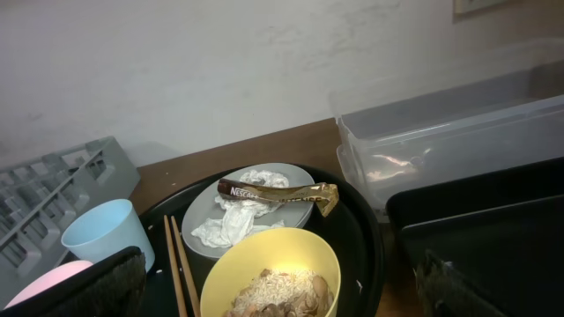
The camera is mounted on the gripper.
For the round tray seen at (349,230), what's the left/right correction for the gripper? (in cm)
right: 7.8 centimetres
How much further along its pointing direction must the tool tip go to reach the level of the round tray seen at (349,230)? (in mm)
~189 millimetres
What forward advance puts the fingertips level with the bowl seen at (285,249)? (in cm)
~13.5 centimetres
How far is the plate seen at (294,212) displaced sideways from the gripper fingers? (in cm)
right: 1.8 centimetres
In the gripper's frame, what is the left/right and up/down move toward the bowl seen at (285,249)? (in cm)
right: 0.4 centimetres, down: 11.7 centimetres
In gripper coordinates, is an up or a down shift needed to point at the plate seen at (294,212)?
down
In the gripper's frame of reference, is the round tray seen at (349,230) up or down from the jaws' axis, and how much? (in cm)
down: 13.8 centimetres
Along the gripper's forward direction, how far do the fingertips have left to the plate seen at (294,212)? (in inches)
~9.5 inches
